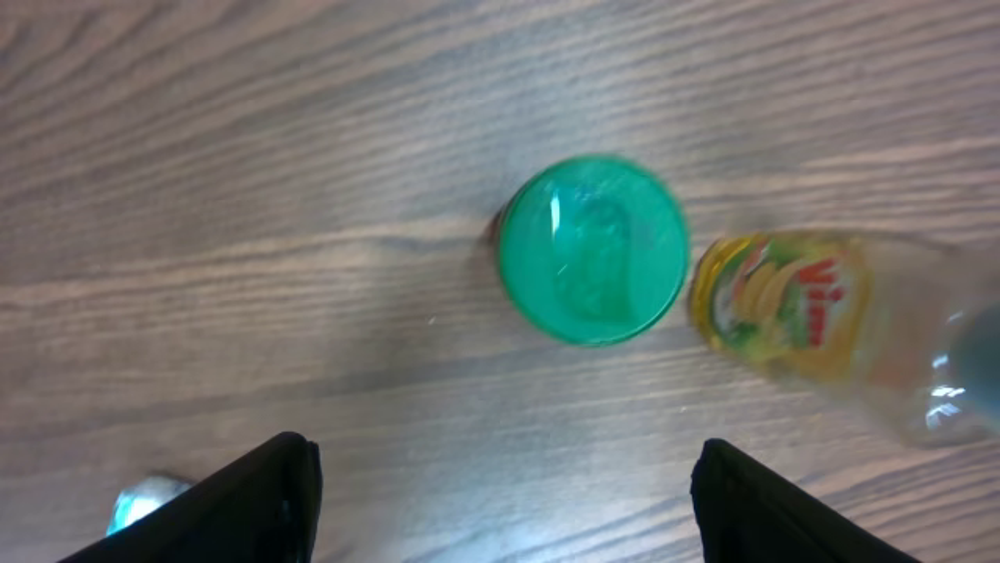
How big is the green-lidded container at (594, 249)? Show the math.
Real span ~ 6.5 cm
Edges: (526, 317), (662, 181)
Span in pixels = sqrt((662 - 526)**2 + (317 - 181)**2) = 192 px
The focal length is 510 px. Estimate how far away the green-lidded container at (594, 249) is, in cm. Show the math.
Distance from the camera = focal length * real span / span in pixels = 510 * 6.5 / 192 = 17.3 cm
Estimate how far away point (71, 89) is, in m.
0.242
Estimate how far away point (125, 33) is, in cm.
24.1
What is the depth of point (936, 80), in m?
0.252
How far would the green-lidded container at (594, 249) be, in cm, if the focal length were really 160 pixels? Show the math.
Distance from the camera = focal length * real span / span in pixels = 160 * 6.5 / 192 = 5.4 cm
